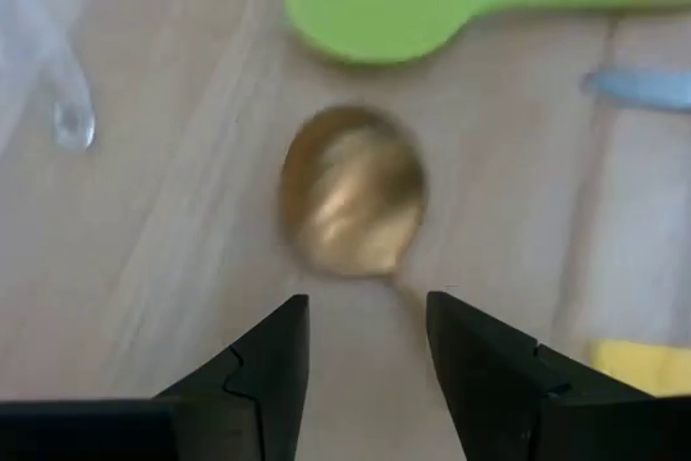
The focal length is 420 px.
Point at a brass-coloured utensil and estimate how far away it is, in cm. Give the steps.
Pixel: (353, 177)
Edge pixels: (281, 213), (423, 218)
Size in the image = √((423 - 281)² + (218 - 213)²) = 142 px
Actual size ≈ 4.9 cm
Depth = focal length × actual size / size in the image = 420 × 4.9 / 142 = 14.5 cm
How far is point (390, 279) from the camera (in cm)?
14.2
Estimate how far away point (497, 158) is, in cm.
15.8
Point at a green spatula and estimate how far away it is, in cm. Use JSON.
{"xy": [365, 31], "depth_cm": 14.7}
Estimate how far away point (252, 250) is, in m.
0.135
